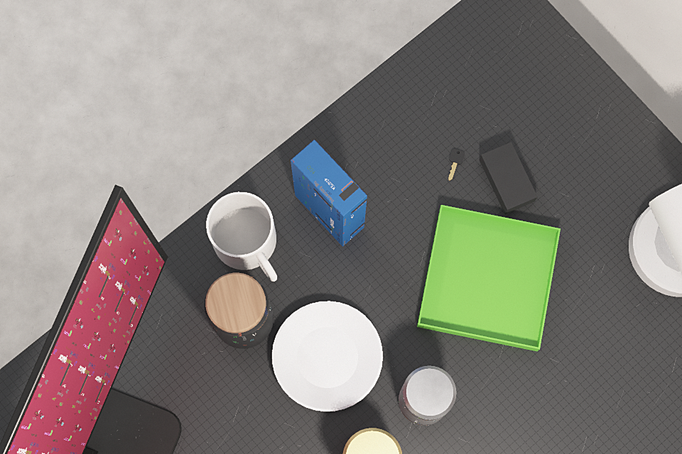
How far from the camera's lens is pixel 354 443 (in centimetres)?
157.4

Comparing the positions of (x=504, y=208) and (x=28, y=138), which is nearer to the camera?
(x=504, y=208)

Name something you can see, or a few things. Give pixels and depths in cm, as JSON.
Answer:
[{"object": "mug", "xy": [243, 232], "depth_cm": 174.0}, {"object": "key", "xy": [455, 160], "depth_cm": 176.5}]

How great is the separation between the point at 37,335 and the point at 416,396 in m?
1.267

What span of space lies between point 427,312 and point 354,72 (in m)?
1.126

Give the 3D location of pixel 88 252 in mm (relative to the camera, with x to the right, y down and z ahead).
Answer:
(-244, 24, 1238)

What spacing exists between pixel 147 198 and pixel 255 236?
0.991 meters

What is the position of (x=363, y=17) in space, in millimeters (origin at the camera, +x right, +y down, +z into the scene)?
(48, -455, 2775)

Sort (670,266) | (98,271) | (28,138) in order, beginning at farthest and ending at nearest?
(28,138), (670,266), (98,271)

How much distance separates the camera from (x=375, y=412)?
1691mm

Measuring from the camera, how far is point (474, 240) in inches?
68.50

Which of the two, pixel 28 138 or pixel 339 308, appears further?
pixel 28 138

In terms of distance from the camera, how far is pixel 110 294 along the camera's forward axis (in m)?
1.368

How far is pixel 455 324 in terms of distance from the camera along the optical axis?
1714 mm

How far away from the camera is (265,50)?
2.758 meters

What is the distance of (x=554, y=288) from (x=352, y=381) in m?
0.301

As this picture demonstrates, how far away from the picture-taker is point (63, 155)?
8.873 ft

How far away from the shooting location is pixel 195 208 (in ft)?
8.794
